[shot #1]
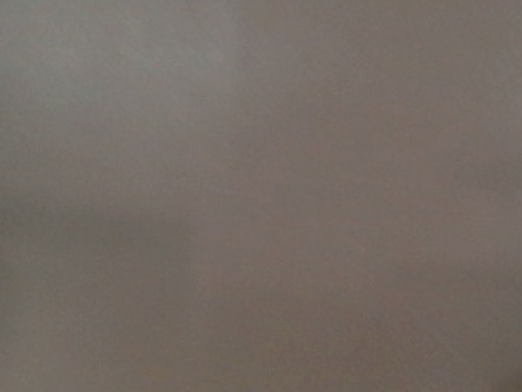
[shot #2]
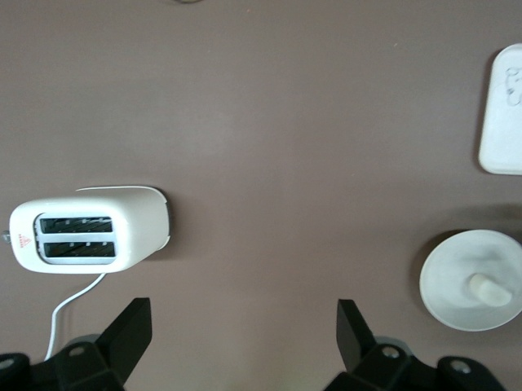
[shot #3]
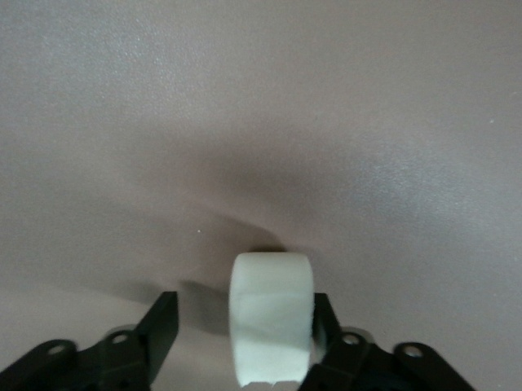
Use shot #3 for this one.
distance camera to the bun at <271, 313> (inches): 5
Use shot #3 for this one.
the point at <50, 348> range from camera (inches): 4
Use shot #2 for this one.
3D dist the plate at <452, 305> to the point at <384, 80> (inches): 18
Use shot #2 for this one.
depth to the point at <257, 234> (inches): 25
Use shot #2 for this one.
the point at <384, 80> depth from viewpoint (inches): 23
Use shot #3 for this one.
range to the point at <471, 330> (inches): 8
